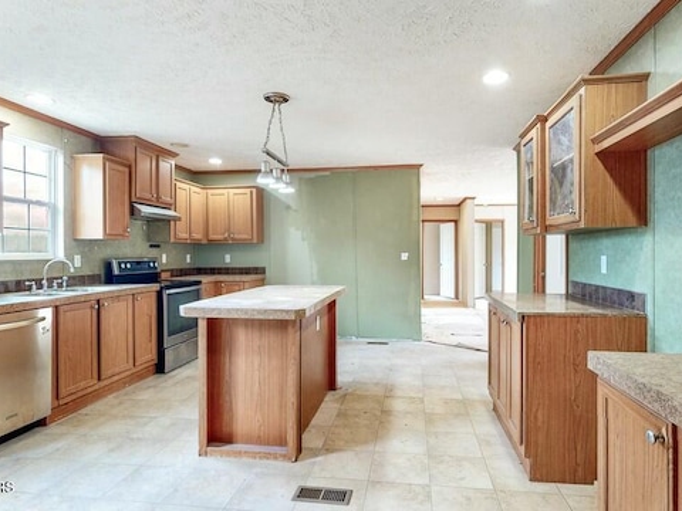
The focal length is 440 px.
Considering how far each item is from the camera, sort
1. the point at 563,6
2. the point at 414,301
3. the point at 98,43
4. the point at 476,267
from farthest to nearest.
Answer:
the point at 476,267 → the point at 414,301 → the point at 98,43 → the point at 563,6

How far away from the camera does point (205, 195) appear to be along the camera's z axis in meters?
6.00

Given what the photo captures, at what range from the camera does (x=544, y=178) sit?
272 cm

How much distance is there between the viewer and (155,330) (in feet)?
14.4

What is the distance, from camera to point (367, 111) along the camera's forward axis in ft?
11.9

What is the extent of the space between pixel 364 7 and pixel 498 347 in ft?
7.33

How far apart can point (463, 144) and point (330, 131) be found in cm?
150

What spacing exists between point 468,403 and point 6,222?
3906 millimetres

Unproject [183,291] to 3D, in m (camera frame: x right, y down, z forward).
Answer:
(-1.65, 0.38, 4.70)

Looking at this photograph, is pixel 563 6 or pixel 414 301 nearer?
pixel 563 6

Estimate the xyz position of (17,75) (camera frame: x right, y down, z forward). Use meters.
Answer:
(-2.12, -1.18, 2.96)

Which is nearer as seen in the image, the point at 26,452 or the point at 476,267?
the point at 26,452

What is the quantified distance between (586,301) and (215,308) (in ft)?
7.26

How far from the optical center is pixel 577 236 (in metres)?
3.02

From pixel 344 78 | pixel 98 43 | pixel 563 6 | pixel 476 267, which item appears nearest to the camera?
pixel 563 6

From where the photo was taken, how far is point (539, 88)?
3.08m

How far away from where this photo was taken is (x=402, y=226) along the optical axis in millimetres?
5822

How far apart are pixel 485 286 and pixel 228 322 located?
9229 mm

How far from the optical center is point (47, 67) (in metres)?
2.83

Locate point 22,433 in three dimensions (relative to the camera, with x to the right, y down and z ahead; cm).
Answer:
(-211, 118, 298)

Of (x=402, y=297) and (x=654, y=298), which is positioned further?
(x=402, y=297)

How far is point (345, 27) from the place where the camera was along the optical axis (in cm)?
229

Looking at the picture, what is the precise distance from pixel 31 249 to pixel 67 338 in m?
1.03
